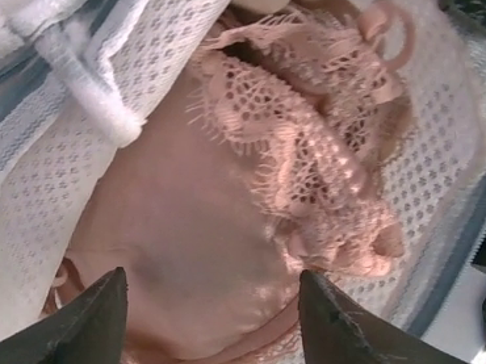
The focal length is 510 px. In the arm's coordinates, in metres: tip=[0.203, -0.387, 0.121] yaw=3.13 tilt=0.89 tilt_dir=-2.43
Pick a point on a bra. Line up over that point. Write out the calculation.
Bra: pixel (188, 234)
Where the gripper would land: (148, 254)
Gap right in the image ≈ 0.010 m
Gap up in the image ≈ 0.007 m
Image right, in the arm's axes = (cos(yaw), sin(yaw)) = (cos(3.13), sin(3.13)) = (-1.000, 0.012)
Image up, in the arm's axes = (-sin(yaw), cos(yaw)) = (-0.012, -1.000)
Move = gap right × image right + gap up × image up = 0.010 × (-1.000, 0.012) + 0.007 × (-0.012, -1.000) = (-0.010, -0.007) m
Goal = tip + move = (0.203, -0.387) + (-0.010, -0.007) = (0.193, -0.394) m
Length of the move = √((-0.010)² + (-0.007)²) = 0.012 m
Lined up already (within 0.02 m)? 0.012 < 0.02, so yes
